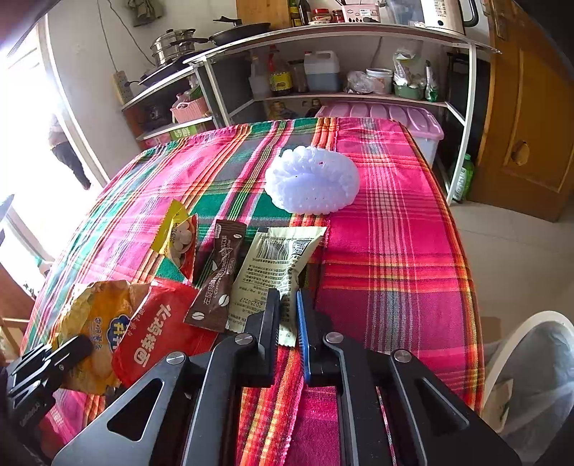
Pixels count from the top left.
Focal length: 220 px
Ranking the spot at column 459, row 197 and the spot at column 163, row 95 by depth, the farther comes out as the spot at column 163, row 95.
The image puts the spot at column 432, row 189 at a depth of 171 mm.
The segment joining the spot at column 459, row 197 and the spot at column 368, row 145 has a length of 851 mm.
